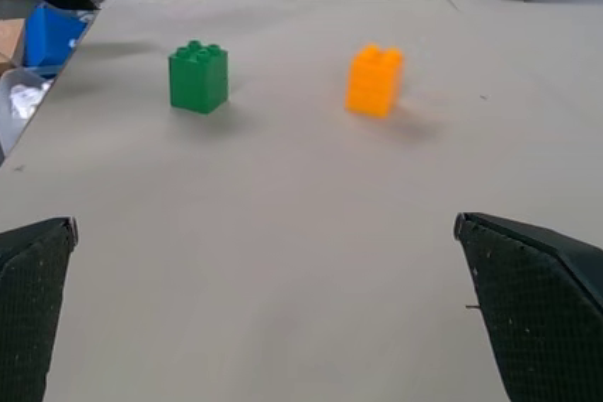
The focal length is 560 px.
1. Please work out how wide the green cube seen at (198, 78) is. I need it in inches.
1.7 in
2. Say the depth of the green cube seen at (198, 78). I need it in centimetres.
38.1 cm
